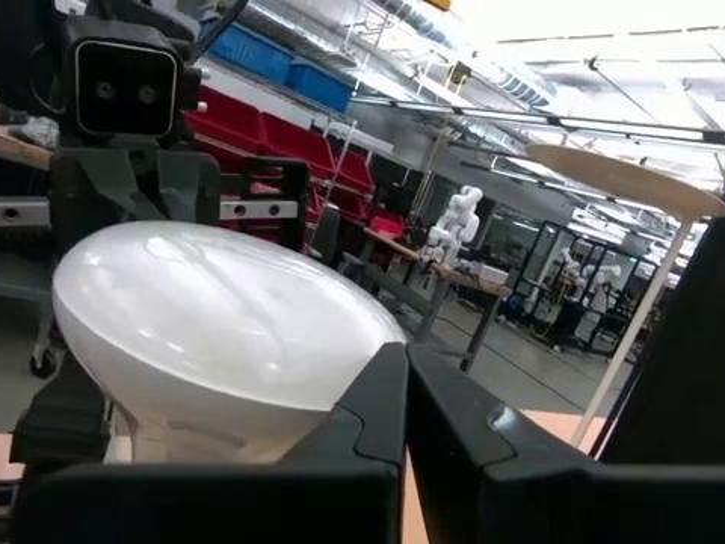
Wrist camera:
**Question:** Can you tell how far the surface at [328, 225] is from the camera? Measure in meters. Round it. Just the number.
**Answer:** 3.8

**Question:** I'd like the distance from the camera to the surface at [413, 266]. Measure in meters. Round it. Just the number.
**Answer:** 3.9

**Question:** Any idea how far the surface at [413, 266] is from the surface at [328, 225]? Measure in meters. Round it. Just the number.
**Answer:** 0.8

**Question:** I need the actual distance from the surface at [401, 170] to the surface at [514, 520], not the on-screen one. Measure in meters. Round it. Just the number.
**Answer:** 5.0

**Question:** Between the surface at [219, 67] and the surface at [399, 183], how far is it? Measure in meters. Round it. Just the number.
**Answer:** 2.2

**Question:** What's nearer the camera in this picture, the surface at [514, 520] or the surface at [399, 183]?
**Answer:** surface at [514, 520]

